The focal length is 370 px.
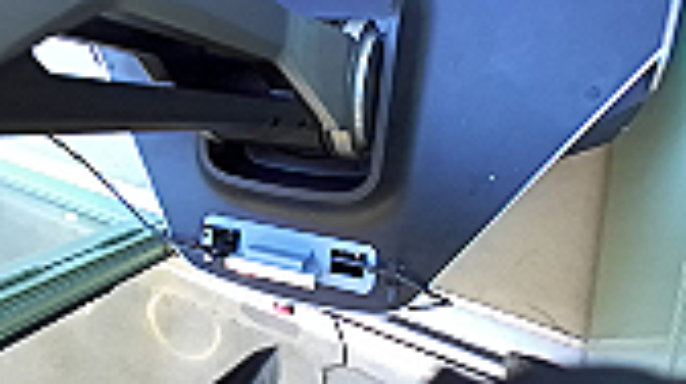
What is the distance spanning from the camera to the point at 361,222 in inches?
16.20

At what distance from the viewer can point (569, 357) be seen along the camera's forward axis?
0.656 metres

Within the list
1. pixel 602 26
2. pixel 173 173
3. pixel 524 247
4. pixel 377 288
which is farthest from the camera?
pixel 524 247

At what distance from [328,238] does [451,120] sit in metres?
0.190

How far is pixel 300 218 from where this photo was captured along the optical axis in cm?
44.9

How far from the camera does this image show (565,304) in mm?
652

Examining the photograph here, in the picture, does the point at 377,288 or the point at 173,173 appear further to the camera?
the point at 173,173

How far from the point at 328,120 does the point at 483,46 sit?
0.173 m

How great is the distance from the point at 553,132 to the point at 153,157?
1.661 ft

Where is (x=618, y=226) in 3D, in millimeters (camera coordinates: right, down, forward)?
(409, 52, 545)

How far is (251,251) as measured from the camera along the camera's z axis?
48.5 cm

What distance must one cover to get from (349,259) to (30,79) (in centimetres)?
35.0

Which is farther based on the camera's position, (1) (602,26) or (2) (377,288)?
(2) (377,288)

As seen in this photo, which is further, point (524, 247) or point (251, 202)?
point (524, 247)

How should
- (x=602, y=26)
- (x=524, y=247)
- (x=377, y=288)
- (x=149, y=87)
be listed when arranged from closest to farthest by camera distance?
(x=149, y=87), (x=602, y=26), (x=377, y=288), (x=524, y=247)

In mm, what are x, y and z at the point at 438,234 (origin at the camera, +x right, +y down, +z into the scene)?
(101, 45, 385)

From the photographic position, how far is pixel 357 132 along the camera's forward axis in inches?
13.25

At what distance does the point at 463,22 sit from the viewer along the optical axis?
1.163ft

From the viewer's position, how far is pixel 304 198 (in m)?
0.423

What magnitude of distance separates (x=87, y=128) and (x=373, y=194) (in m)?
0.288

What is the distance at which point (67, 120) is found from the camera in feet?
0.432

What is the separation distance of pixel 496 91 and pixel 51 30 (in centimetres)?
33.9

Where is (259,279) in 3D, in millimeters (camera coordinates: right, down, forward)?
(-111, 119, 497)
